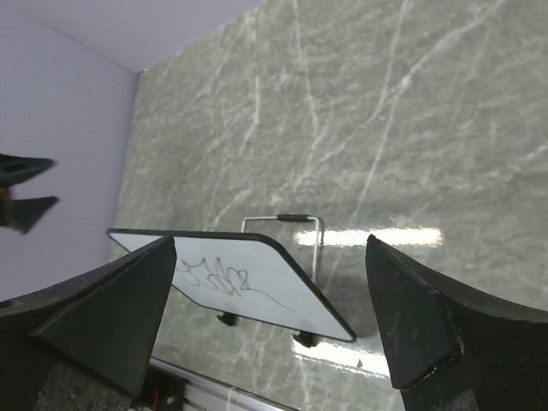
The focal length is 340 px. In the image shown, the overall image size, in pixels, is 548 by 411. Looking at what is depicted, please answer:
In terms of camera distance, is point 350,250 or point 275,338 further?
point 275,338

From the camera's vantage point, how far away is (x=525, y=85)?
0.355 metres

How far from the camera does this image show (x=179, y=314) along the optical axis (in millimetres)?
626

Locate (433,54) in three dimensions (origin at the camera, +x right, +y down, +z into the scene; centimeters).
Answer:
(19.5, -19.1, 42.5)

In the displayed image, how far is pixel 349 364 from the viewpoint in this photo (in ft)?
1.343

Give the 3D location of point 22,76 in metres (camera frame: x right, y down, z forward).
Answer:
(-0.585, -0.289, 0.753)

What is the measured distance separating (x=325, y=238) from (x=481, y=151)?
215 millimetres

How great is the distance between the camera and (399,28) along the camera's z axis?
462mm

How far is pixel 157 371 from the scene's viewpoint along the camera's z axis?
0.615 m

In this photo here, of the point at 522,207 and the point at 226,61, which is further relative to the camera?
the point at 226,61

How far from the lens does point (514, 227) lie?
13.22 inches

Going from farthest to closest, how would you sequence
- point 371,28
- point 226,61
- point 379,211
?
point 226,61, point 371,28, point 379,211

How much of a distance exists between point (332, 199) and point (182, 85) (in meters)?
0.515

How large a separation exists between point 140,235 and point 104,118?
0.643 m

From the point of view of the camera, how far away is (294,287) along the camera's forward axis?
1.081 ft

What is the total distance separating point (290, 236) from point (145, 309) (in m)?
0.390

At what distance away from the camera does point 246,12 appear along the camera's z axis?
692mm
